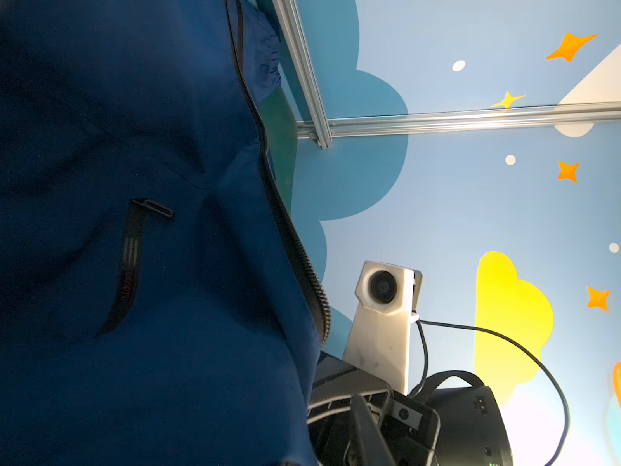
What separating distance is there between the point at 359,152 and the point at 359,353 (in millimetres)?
640

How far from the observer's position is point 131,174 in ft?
0.75

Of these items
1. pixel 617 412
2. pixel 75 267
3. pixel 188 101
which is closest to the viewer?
pixel 75 267

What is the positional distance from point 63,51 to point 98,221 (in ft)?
0.33

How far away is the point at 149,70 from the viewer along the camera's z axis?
8.33 inches

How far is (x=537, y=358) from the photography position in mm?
558

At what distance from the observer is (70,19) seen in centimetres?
16.7

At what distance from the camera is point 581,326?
0.55 m

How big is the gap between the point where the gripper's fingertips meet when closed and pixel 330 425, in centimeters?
5.7

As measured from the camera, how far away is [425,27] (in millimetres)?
499

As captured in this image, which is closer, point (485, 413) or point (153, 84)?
point (485, 413)

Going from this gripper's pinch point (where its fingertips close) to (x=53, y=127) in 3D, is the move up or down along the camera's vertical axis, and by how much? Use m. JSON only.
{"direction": "up", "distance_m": 0.121}

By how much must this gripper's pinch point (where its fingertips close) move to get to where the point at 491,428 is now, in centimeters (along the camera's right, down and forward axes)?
(13.1, 7.7, 8.6)

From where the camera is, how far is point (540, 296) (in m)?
0.58

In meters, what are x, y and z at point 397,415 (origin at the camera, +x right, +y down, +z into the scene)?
(0.054, 0.106, 0.151)

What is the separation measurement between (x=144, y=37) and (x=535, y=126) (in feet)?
2.71

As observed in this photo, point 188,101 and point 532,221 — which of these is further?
point 532,221

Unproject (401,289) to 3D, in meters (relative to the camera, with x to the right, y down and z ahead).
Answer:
(0.059, 0.034, 0.161)

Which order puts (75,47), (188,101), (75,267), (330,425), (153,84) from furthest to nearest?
(188,101) > (153,84) > (75,267) > (75,47) > (330,425)

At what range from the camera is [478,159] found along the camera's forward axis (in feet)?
2.18

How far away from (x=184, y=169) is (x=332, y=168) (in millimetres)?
531

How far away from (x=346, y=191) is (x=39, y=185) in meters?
0.62

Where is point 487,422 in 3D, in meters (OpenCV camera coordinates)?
(0.135, 0.133, 0.178)

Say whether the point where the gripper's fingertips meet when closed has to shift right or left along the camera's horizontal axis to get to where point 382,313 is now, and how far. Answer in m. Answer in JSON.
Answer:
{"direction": "right", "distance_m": 0.044}

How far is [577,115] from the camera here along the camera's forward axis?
61.0 cm

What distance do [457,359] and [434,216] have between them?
1.112 ft
